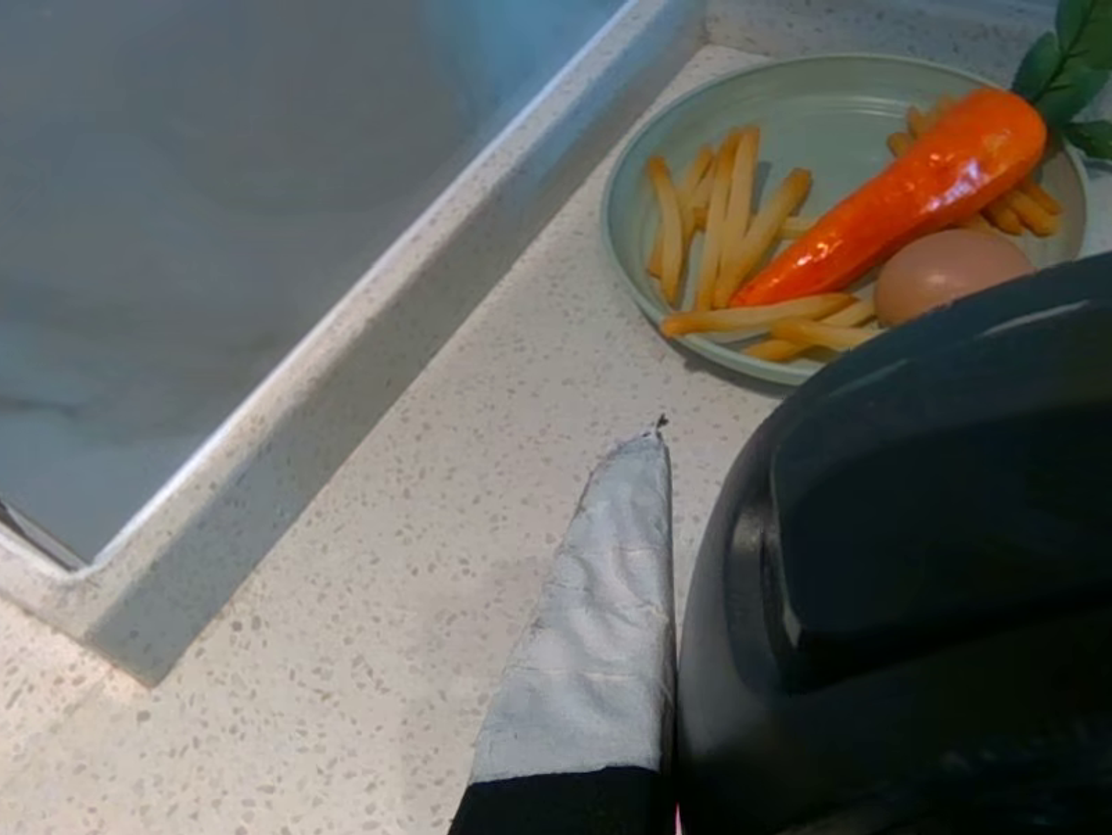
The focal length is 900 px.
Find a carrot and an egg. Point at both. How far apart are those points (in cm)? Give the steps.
Carrot: at (907, 193), depth ≈ 35.7 cm
Egg: at (944, 269), depth ≈ 33.4 cm
Difference in the image plane ≈ 3.8 cm
Depth difference = 35.7 - 33.4 = 2.3 cm
Straight-line distance = √(difference in the image plane² + depth difference²) = √(3.8² + 2.3²) = 4.4 cm
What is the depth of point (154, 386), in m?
0.286
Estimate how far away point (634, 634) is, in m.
0.099
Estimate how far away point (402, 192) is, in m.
0.356
